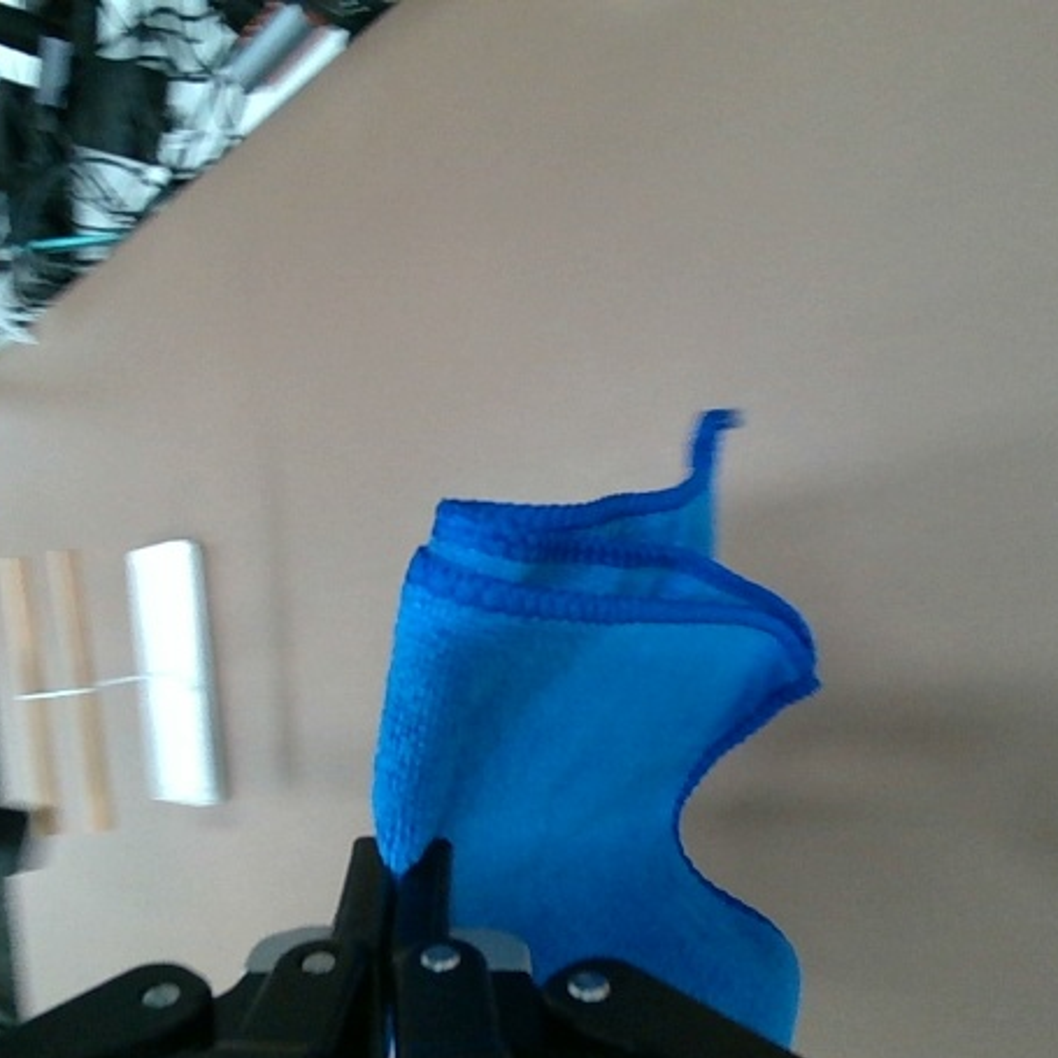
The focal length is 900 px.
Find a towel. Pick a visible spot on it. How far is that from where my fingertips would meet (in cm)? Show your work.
Where the fingertips would meet: at (402, 889), depth: about 16.4 cm
Towel: at (582, 661), depth: about 15.1 cm
Ahead = object depth - fingertip depth = 15.1 - 16.4 = -1.3 cm
Right of the fingertips: about 3.1 cm
Down from the fingertips: about -4.3 cm
Total distance = sqrt(ahead^2 + right^2 + down^2) = sqrt((-1.3)^2 + 3.1^2 + (-4.3)^2) = 5.5 cm
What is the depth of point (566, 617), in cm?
14.9
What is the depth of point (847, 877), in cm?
40.3
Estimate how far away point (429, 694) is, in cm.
14.5
